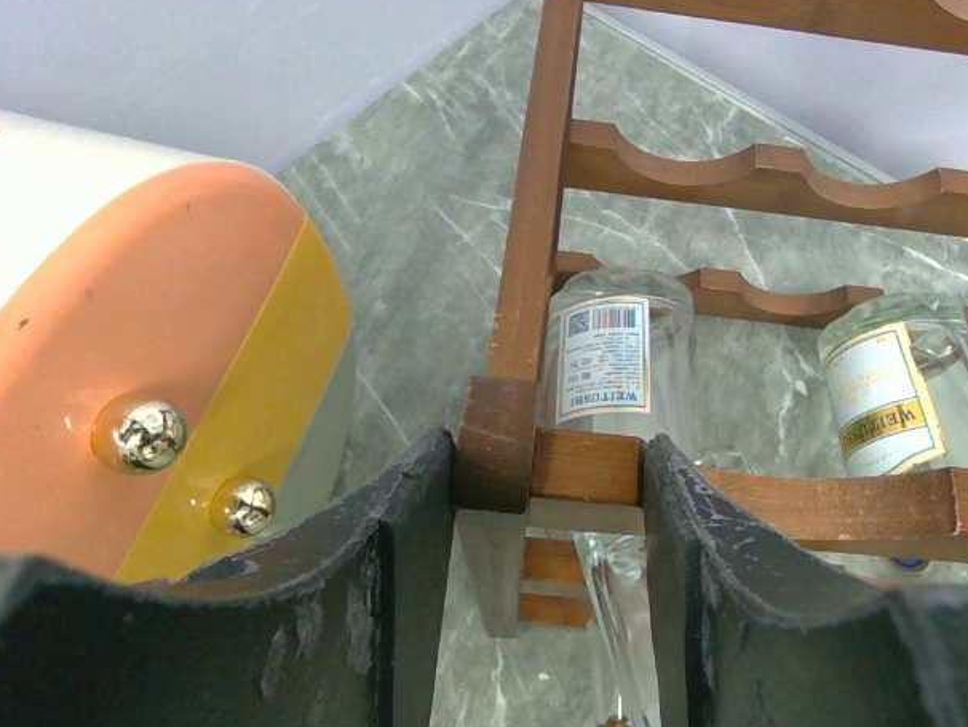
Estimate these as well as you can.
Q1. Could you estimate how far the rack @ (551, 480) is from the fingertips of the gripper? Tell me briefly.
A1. Looks like 11 millimetres.

